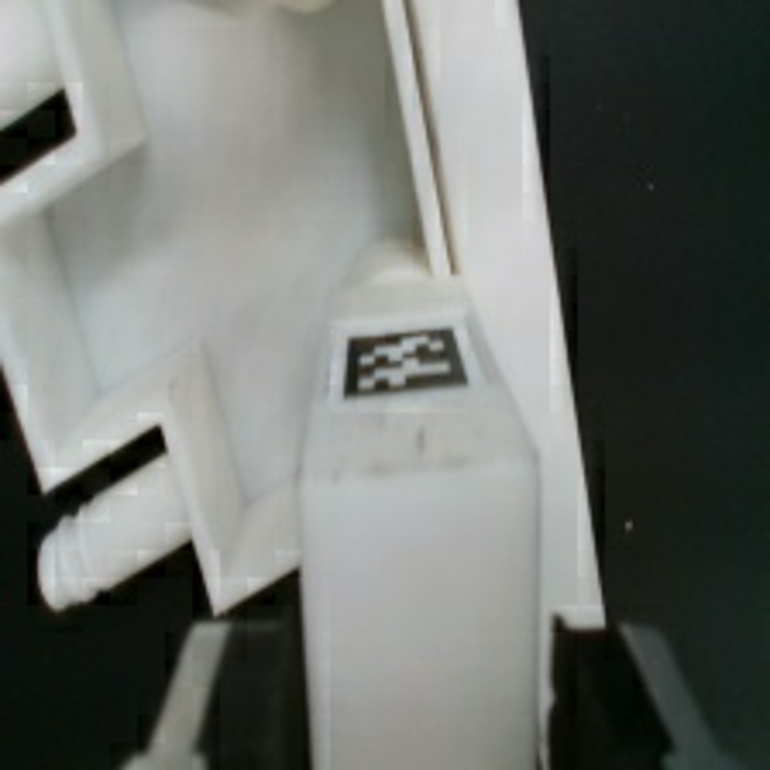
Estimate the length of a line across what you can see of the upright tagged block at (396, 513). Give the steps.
Real size ≈ 3.0 cm
Edges: (304, 513), (537, 513)
Size in pixels = 537 - 304 = 233 px
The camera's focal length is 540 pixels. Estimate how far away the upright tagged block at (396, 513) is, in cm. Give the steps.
Distance from the camera = focal length · real size / size in pixels = 540 · 3.0 / 233 = 7.0 cm
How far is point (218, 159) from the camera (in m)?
0.147
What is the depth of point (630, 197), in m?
0.153
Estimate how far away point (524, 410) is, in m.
0.133
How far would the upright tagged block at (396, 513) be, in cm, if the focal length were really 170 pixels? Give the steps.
Distance from the camera = focal length · real size / size in pixels = 170 · 3.0 / 233 = 2.2 cm
